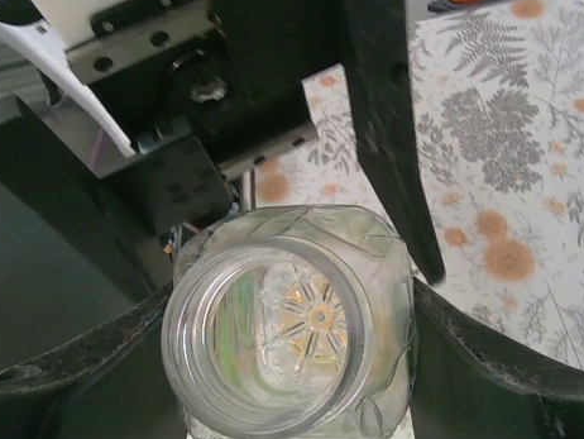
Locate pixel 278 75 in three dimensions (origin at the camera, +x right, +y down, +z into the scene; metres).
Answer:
(-0.005, -0.052, 0.181)

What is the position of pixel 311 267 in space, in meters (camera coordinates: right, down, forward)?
(0.004, 0.011, 0.111)

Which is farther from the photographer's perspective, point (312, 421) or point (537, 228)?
point (537, 228)

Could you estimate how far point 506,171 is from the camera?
0.526 m

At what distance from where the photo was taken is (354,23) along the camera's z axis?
15.9 centimetres

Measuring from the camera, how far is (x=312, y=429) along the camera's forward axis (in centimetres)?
10.7

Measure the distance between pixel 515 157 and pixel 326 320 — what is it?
0.492 m

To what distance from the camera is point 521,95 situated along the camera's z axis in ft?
1.875

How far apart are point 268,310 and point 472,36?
0.631 meters

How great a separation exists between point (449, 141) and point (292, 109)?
0.401 m

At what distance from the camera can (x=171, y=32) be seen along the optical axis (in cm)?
16.4

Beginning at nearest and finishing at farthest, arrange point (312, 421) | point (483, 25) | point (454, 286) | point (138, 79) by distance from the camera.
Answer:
1. point (312, 421)
2. point (138, 79)
3. point (454, 286)
4. point (483, 25)

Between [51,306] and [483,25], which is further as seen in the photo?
[483,25]

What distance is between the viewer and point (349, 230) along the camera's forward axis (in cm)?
12.4

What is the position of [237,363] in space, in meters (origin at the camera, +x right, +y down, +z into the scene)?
(-0.012, 0.031, 0.108)

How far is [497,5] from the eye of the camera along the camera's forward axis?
654 mm

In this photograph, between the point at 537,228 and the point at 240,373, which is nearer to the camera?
the point at 240,373

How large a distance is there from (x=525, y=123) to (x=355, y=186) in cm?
20.4

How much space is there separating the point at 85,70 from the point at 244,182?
1.434ft

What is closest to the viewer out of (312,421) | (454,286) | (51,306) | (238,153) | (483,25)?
(312,421)

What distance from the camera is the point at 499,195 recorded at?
20.26 inches

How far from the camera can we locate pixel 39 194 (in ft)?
0.537

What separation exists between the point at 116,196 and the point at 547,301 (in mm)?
408
